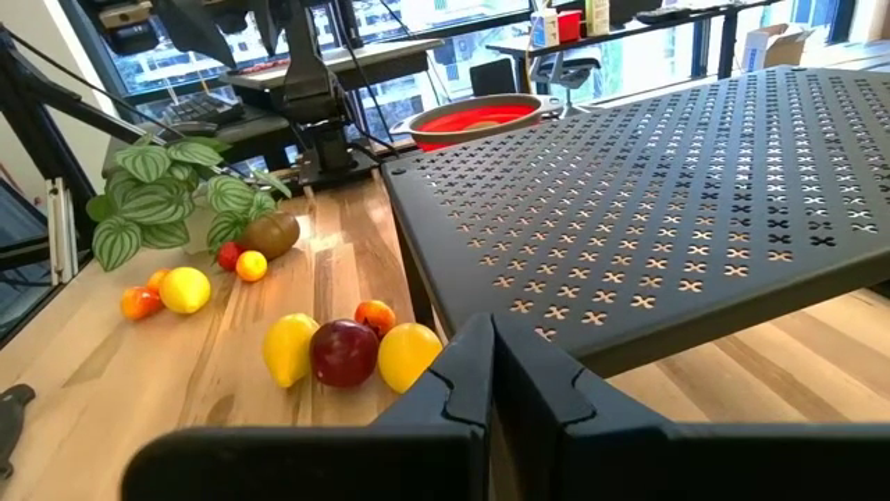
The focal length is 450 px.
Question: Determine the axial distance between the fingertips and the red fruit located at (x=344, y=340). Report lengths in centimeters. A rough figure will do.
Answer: roughly 17 centimeters

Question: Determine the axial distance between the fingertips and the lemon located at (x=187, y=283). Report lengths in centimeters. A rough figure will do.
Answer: roughly 32 centimeters

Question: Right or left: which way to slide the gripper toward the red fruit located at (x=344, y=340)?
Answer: left

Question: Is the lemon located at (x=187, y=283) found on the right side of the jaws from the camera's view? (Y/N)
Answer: N

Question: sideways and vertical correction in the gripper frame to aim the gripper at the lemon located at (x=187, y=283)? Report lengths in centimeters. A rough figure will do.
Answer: left: 28 centimeters and down: 13 centimeters

